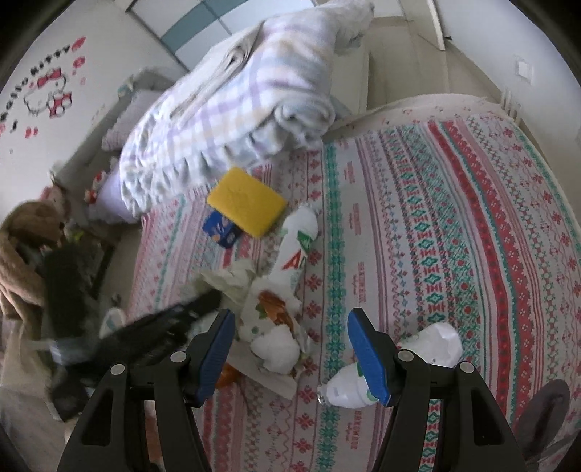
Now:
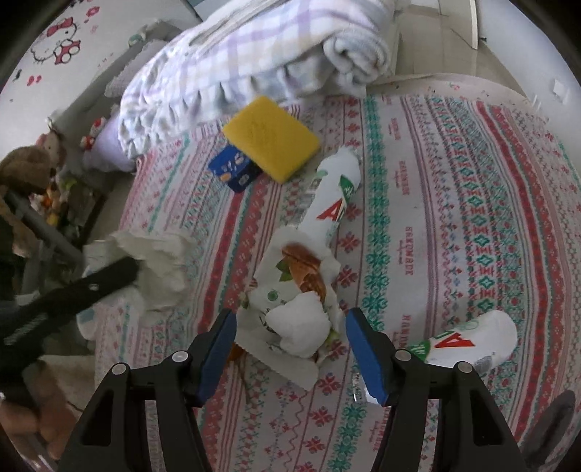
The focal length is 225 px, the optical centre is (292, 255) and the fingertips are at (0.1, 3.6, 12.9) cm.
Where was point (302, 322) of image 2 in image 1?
[277, 347]
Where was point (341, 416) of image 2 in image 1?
[320, 420]
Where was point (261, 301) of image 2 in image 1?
[248, 334]
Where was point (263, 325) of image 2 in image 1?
[251, 352]
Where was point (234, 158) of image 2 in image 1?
[221, 220]
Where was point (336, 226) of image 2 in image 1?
[299, 272]
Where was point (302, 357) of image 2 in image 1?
[282, 373]
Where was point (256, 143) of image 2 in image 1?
[234, 209]
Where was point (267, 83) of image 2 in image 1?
[239, 149]
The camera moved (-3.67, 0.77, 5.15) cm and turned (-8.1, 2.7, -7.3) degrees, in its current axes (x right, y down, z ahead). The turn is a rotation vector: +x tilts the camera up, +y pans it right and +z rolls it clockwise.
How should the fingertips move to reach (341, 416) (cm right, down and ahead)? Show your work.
Match in image 1: (320, 420)
Lens distortion: too large to triangulate
Depth ≈ 13.2 cm
Right of the camera ≈ 3.7 cm
Down from the camera ≈ 11.9 cm
From the fingertips = (right, down, depth) - fingertips = (3.7, 11.9, 13.2) - (0.1, 3.6, 12.9) = (3.6, 8.3, 0.3) cm
Would the fingertips close on that exact spot? no
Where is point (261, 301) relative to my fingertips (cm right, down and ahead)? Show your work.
Match in image 1: (248, 334)
Lens distortion: too large to triangulate
Depth ≈ 15.0 cm
Right of the camera = (x - centre x) * depth / focal length = (261 - 292) * 15.0 / 225 = -2.1 cm
Down from the camera = (y - centre y) * depth / focal length = (301 - 255) * 15.0 / 225 = 3.1 cm
From the fingertips = (right, down, depth) - fingertips = (-2.1, 3.1, 15.0) - (0.1, 3.6, 12.9) = (-2.2, -0.5, 2.1) cm
Would the fingertips close on that exact spot? no
